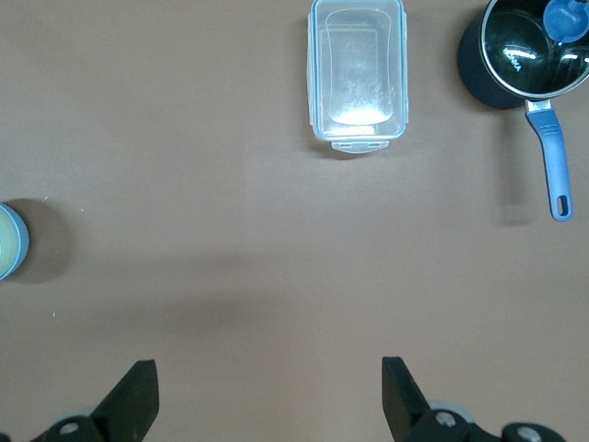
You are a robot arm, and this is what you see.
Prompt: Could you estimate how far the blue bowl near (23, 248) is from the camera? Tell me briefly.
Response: That's 56.4 centimetres.

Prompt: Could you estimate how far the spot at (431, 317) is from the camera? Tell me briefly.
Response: That's 62.3 centimetres.

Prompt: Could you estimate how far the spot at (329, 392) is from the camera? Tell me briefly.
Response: That's 62.7 centimetres.

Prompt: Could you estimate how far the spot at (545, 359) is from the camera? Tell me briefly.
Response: That's 63.0 centimetres.

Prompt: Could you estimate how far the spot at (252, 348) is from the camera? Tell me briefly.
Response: That's 62.1 centimetres.

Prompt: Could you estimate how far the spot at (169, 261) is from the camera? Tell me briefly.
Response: That's 61.1 centimetres.

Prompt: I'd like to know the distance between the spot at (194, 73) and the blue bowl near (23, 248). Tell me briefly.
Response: Somewhere around 37.1 centimetres.

